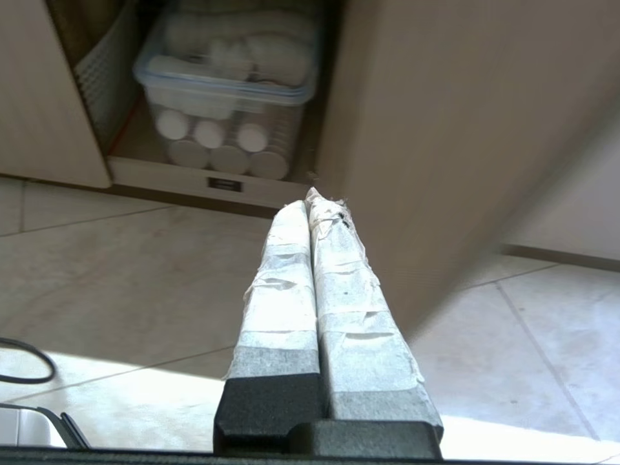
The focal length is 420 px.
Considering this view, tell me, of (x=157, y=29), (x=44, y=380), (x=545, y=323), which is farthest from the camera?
(x=545, y=323)

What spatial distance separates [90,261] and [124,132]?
30.5 centimetres

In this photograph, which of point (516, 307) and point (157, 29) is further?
point (516, 307)

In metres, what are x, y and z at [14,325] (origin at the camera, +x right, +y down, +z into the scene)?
(-0.526, 0.166, 0.687)

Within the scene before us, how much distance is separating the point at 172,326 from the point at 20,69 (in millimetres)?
488

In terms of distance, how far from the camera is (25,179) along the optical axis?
87.0 cm

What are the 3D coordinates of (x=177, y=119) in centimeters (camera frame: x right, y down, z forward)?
(-24.6, -21.0, 74.9)

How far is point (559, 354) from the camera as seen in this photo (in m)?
0.822

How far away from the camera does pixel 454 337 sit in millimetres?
813

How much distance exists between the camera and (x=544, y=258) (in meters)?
0.951

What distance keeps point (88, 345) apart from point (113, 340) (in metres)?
0.044

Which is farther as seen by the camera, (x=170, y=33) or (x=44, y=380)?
(x=170, y=33)

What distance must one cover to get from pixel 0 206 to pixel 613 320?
129.4 centimetres

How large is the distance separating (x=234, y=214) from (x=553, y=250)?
0.685m

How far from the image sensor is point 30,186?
0.864 meters

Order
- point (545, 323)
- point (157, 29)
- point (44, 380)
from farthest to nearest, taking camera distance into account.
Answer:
point (545, 323) → point (157, 29) → point (44, 380)

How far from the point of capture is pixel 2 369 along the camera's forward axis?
0.645 m

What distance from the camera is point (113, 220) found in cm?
84.7

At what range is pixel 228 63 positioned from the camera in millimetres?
734

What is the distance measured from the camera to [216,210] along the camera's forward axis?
90.1 centimetres

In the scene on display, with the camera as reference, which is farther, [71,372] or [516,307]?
[516,307]

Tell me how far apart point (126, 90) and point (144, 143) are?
0.135m

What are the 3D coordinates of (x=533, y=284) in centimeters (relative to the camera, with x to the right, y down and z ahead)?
(46.9, 11.0, 91.5)
